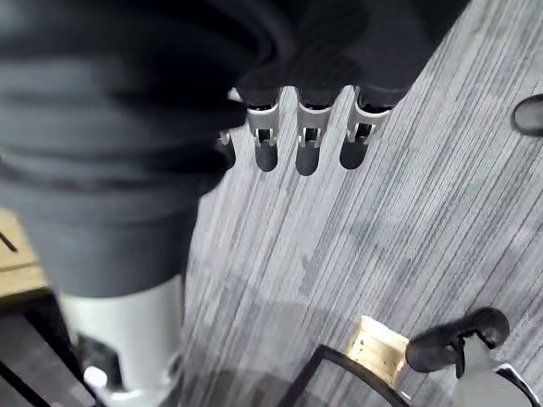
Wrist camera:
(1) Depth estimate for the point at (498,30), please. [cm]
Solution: 51.1
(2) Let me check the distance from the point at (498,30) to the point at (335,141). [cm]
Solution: 33.4
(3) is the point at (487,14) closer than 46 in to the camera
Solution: Yes
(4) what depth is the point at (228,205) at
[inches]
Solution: 32.8
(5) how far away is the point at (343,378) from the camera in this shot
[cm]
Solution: 65.4
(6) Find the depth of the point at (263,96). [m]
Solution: 0.104
